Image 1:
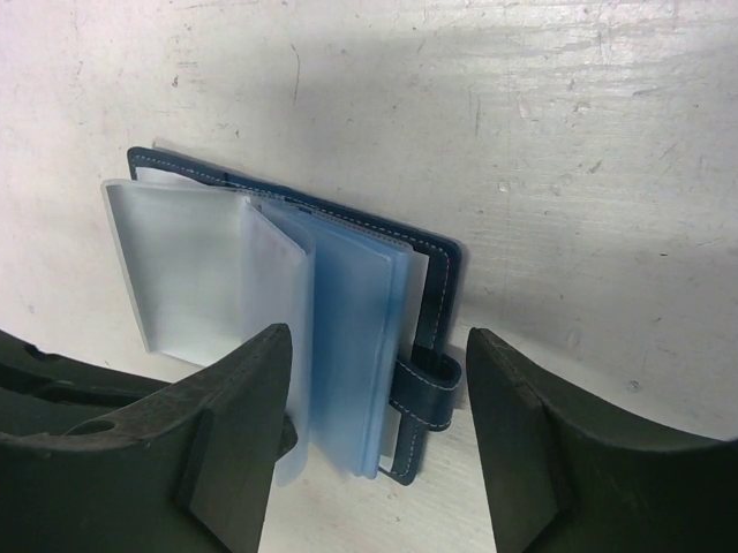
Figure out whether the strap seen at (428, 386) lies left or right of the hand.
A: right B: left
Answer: A
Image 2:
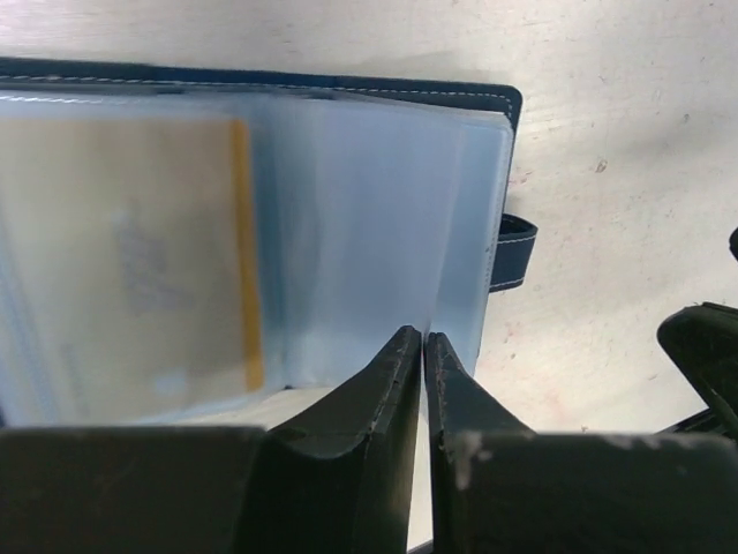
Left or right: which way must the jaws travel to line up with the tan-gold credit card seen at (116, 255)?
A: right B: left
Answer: B
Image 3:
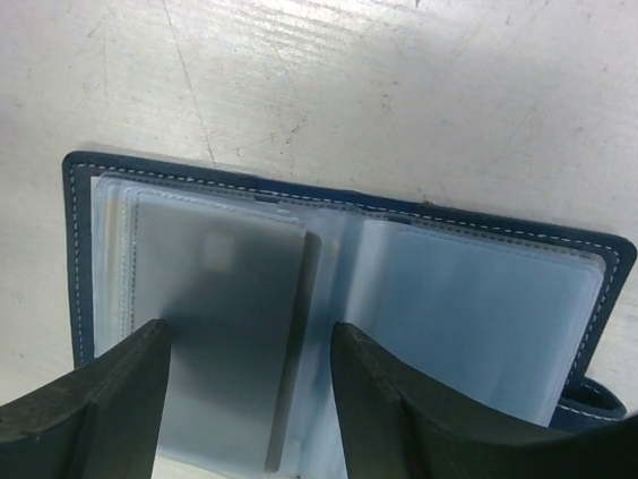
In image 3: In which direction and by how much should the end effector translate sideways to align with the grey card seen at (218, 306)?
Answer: 0.009 m to the left
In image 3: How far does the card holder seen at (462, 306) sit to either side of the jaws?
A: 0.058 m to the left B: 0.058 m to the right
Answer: B
